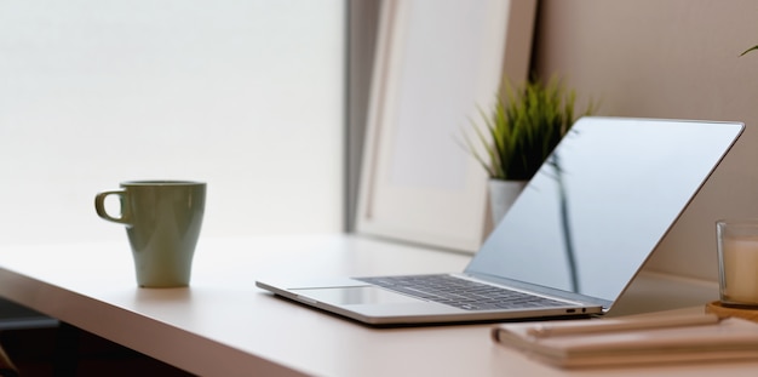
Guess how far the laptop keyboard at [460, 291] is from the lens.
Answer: Approximately 131.6 centimeters.
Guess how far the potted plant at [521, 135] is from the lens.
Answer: Approximately 159.8 centimeters.
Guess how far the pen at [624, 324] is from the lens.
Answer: Approximately 110.5 centimeters.
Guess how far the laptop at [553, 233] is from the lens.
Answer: Approximately 139.6 centimeters.
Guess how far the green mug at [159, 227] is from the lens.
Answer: Approximately 136.6 centimeters.
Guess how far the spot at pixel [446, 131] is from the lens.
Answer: Approximately 181.6 centimeters.
